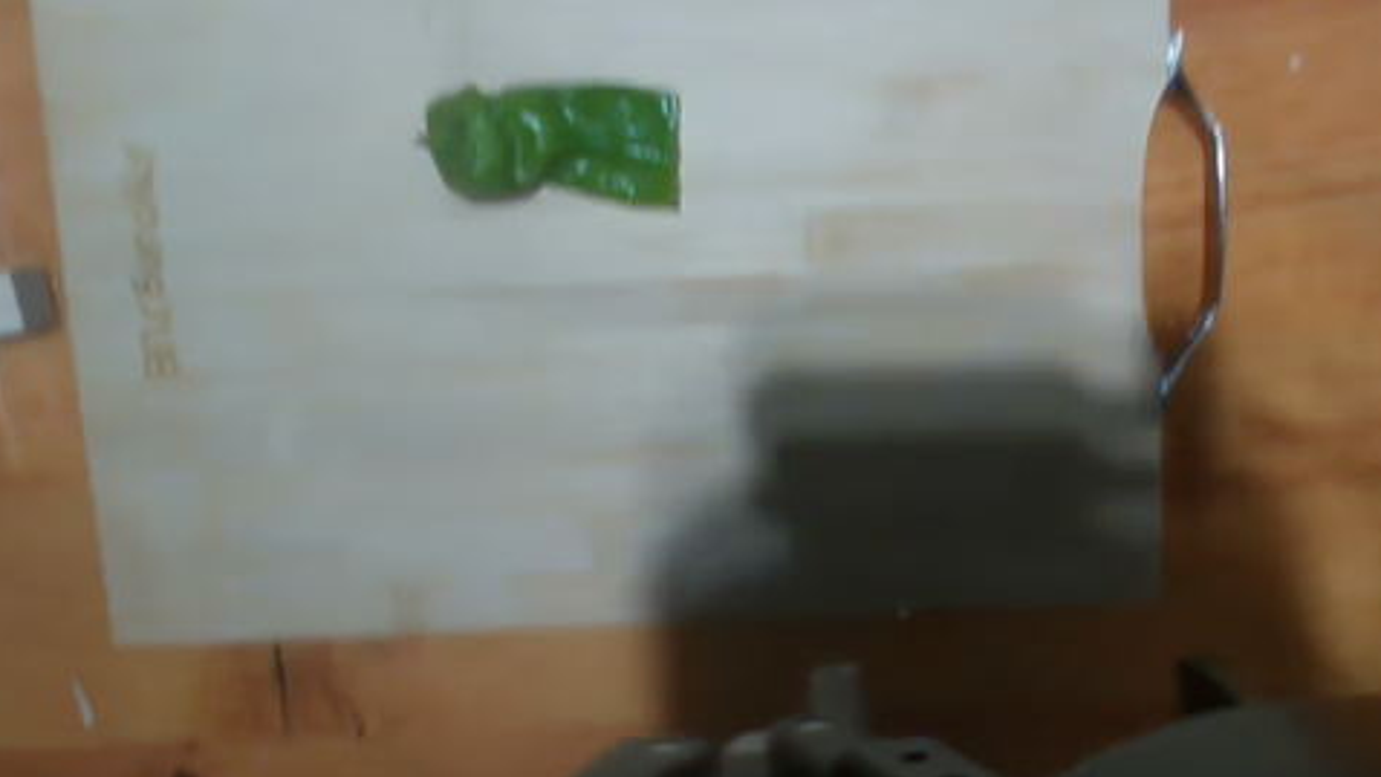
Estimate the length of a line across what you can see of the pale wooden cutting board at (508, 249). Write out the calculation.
Physical size ≈ 32.4 cm
Edge pixels: (65, 249), (1139, 249)
Apparent size = 1139 − 65 = 1074 px
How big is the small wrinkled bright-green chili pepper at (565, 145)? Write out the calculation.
Physical size ≈ 7.2 cm
Edge pixels: (426, 145), (677, 145)
Apparent size = 677 − 426 = 251 px
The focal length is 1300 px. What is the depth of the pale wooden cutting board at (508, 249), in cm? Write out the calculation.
Depth = focal length × physical size ÷ apparent size = 1300 × 32.4 ÷ 1074 = 39.2 cm
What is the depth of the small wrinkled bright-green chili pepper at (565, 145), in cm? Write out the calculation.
Depth = focal length × physical size ÷ apparent size = 1300 × 7.2 ÷ 251 = 37.3 cm
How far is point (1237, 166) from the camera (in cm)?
41.2
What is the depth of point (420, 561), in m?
0.41
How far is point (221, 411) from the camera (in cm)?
40.2
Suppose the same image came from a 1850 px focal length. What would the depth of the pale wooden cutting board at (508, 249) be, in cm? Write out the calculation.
Depth = focal length × physical size ÷ apparent size = 1850 × 32.4 ÷ 1074 = 55.8 cm
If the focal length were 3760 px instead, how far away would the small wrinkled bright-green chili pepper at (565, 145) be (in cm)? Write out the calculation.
Depth = focal length × physical size ÷ apparent size = 3760 × 7.2 ÷ 251 = 107.9 cm
